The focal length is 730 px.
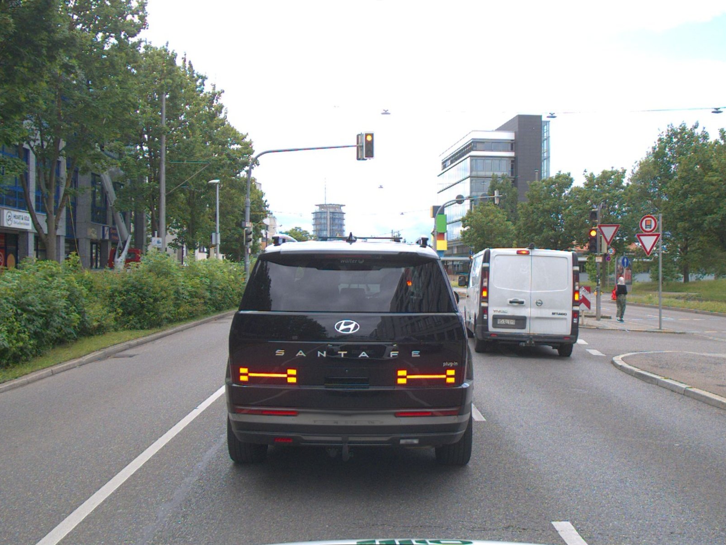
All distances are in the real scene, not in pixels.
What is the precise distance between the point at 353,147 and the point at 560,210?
4023cm

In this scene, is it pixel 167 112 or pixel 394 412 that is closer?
pixel 394 412

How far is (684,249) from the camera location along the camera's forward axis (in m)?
63.3

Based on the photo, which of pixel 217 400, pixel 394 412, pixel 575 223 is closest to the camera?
pixel 394 412

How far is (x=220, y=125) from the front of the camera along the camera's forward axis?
162ft

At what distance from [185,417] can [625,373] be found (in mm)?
6932

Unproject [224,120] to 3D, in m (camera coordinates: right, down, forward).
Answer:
(-9.63, -10.09, 51.27)

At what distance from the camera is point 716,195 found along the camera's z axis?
150ft

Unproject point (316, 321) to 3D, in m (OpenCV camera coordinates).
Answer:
(-0.31, 0.32, 4.92)

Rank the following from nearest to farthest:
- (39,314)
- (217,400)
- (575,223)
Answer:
(217,400) → (39,314) → (575,223)

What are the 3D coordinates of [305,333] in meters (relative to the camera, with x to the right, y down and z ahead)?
(-0.39, 0.39, 4.92)

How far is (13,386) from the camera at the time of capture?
10109mm

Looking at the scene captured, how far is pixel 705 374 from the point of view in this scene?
10.6 meters

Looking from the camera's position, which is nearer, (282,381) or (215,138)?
(282,381)

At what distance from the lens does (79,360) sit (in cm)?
1274

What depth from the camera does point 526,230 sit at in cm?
6677

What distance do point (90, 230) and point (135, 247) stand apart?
11.3 m

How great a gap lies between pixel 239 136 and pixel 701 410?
52.1 m

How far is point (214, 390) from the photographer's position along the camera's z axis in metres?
9.49

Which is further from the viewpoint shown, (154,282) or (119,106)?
(119,106)

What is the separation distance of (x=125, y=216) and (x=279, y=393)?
47.7 m

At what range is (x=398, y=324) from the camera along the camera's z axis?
483 centimetres

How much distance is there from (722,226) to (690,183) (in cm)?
326
